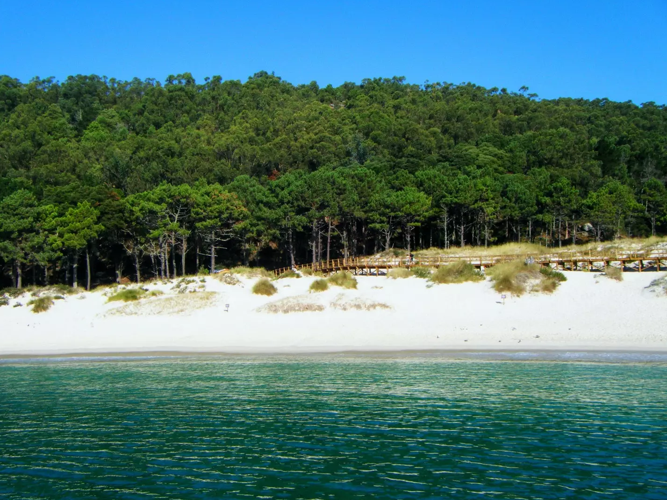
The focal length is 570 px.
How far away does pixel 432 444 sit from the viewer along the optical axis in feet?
48.1

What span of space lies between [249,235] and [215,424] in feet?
133

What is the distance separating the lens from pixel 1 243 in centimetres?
4828

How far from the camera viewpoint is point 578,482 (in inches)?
473

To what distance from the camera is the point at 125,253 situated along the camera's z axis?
61032 millimetres

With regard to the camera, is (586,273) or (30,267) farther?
(30,267)

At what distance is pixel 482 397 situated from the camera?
19.5 m

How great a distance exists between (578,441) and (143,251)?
49771mm

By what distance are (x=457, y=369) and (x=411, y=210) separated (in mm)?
33573

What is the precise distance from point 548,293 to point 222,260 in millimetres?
37849

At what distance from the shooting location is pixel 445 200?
59.4 meters

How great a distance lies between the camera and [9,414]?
18783 mm

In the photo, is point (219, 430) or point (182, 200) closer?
point (219, 430)

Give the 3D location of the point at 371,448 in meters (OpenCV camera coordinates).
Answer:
(0.95, 4.99, 14.43)

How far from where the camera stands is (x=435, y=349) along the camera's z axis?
29.8m

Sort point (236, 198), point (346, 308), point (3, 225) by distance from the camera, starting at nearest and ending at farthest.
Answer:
point (346, 308), point (3, 225), point (236, 198)

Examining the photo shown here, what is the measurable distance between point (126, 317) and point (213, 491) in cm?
2950

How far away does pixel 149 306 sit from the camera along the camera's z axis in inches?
1580

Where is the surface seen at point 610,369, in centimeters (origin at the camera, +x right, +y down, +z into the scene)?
(1168, 504, 2434)

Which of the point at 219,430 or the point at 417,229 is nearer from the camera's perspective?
the point at 219,430

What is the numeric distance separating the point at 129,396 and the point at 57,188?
142 ft

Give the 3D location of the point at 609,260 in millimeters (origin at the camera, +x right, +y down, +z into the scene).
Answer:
(20482, 741, 42745)

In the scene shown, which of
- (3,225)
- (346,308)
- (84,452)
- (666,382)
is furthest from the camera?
(3,225)
